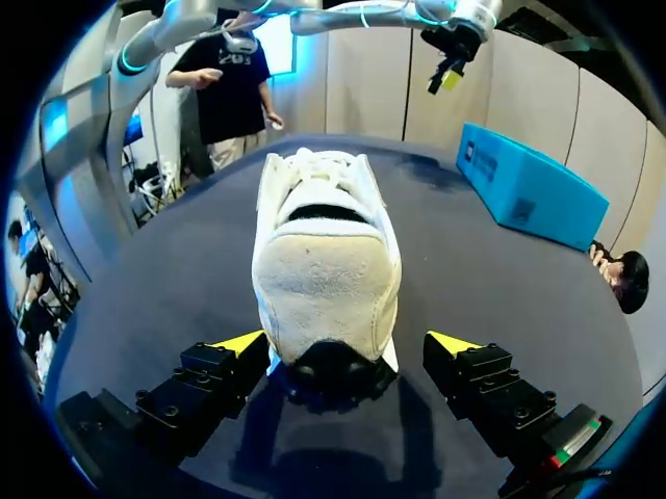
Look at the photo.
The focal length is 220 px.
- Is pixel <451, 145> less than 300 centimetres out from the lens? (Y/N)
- Y
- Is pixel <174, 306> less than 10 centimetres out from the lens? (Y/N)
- N
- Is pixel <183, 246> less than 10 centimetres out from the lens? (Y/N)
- N
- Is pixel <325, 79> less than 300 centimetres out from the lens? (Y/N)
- Y
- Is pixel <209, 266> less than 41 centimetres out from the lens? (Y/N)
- Y
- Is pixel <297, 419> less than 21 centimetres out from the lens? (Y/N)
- Y
